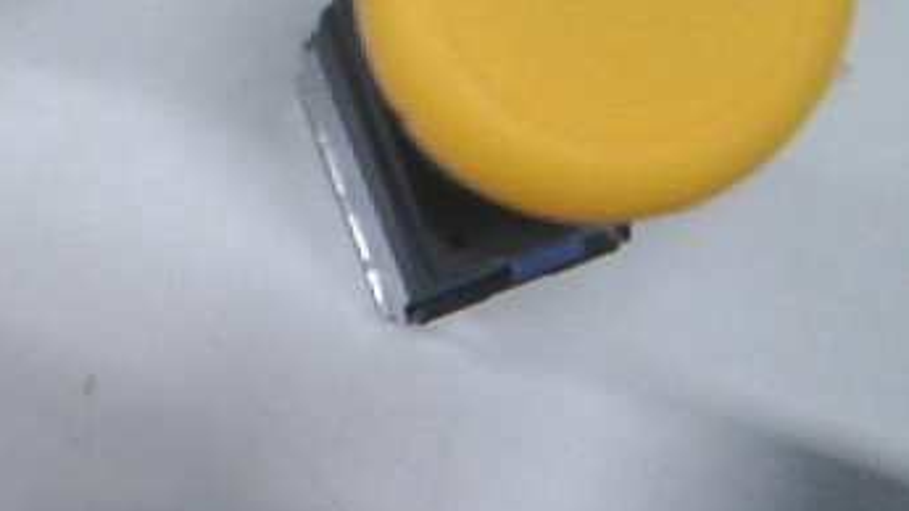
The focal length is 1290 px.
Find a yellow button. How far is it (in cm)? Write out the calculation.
Pixel: (599, 40)
Edges: (364, 44), (841, 44)
Apparent size = 841 − 364 = 477 px
True size ≈ 3.7 cm
Depth = focal length × true size / apparent size = 1290 × 3.7 / 477 = 10.0 cm
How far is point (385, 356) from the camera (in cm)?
17.3
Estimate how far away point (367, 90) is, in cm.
13.9
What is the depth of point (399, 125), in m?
0.14
